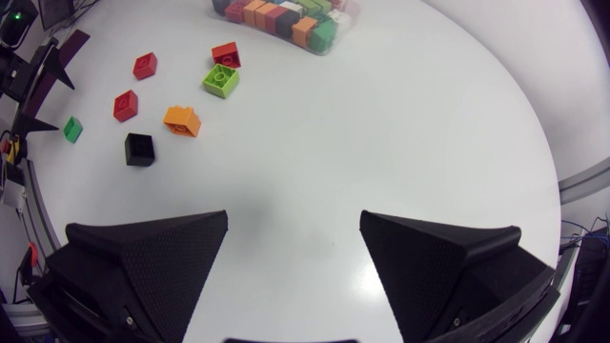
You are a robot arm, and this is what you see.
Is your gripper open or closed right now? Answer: It is open.
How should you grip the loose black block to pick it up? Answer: Gently, by two opposite sides.
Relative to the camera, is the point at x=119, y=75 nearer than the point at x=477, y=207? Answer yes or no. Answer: No
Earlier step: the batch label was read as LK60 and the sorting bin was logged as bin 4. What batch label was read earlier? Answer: LK60
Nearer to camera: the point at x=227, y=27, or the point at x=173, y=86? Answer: The point at x=173, y=86
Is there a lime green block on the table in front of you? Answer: Yes, there is a lime green block on the table.
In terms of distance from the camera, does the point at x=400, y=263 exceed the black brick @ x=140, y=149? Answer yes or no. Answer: No
